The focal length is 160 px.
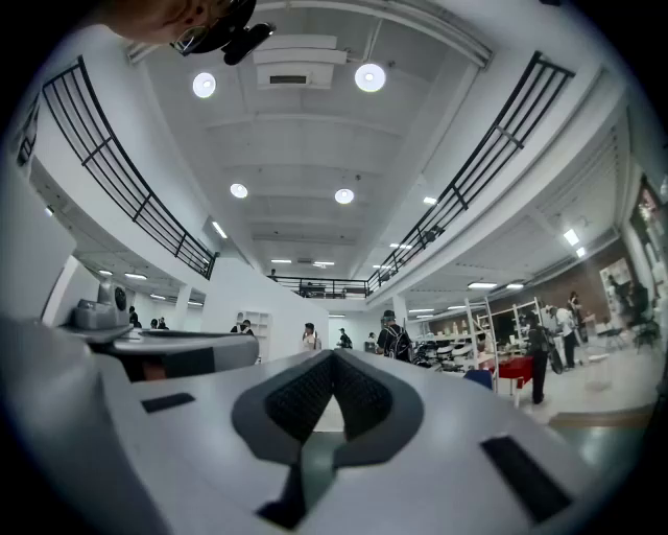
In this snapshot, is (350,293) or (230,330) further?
(350,293)

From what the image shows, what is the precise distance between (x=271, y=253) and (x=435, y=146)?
833.4 centimetres

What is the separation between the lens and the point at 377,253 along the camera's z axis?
23.923 feet

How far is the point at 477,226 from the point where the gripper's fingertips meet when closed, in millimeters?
2677

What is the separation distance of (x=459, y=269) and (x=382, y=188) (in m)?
3.590

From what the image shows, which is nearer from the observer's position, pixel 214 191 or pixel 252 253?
pixel 214 191

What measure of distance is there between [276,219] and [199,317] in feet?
17.204

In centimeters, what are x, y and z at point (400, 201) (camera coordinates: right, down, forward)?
(189.3, -207.2, 429.5)

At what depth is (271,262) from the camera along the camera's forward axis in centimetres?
896.6

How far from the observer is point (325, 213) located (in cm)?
604.8

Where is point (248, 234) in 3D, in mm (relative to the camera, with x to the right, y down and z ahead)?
(-4162, -1696, 6776)

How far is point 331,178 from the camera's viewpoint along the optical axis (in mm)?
4679

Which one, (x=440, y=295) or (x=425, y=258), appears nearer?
(x=425, y=258)

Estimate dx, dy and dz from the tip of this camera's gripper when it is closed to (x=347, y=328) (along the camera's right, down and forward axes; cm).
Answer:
(44.6, 248.1, 649.2)

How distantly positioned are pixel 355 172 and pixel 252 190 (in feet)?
11.966

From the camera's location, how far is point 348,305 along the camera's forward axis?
19.677 ft

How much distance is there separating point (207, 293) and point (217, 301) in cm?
43.7

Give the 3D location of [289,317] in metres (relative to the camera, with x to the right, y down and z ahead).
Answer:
(-1.339, 1.323, 4.252)

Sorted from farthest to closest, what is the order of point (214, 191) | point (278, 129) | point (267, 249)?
point (267, 249) > point (214, 191) > point (278, 129)

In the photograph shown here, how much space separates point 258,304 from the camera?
4.206 m

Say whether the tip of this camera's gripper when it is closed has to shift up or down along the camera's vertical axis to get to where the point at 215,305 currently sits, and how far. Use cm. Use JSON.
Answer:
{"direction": "down", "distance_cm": 100.1}

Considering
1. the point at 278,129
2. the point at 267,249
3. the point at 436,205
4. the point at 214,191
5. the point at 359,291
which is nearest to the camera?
the point at 436,205

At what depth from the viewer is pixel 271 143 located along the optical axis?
3.543 m

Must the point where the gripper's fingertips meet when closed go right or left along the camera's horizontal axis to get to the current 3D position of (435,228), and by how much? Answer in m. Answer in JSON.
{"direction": "right", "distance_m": 2.158}

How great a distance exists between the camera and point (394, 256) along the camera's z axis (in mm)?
4638

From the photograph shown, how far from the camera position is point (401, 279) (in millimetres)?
3775

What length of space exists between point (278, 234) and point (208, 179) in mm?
3742
